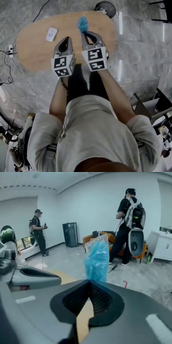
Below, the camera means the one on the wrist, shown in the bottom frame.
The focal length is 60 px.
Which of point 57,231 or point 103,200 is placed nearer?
point 103,200

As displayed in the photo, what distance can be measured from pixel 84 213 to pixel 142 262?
2.420 metres

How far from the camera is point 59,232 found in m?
2.839

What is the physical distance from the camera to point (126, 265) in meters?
1.226

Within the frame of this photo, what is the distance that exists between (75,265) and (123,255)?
114.5 centimetres

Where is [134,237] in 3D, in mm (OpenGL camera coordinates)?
(833, 343, -835)

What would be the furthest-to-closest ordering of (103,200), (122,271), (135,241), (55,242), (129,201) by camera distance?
(55,242)
(103,200)
(122,271)
(135,241)
(129,201)

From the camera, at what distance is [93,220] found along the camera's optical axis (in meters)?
1.849

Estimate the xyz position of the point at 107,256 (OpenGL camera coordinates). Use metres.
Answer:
(0.042, 0.002, -0.118)

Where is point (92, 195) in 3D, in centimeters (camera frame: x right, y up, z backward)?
(17.3, 202.9, -137.9)

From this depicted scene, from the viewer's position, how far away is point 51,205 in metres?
2.016

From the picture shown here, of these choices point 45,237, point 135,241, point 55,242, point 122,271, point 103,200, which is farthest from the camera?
point 55,242

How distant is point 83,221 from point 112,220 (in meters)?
1.082

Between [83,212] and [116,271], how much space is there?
7.171 ft

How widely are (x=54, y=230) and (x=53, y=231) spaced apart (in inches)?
3.95

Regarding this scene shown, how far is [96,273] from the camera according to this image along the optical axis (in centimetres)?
11.8

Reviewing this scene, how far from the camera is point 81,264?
148.3cm

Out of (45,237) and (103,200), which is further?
(45,237)

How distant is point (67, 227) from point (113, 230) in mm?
1673

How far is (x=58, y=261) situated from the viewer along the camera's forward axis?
172.1 centimetres

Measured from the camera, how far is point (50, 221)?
90.11 inches

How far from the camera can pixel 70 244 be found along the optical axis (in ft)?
8.162

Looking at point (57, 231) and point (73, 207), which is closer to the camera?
point (73, 207)
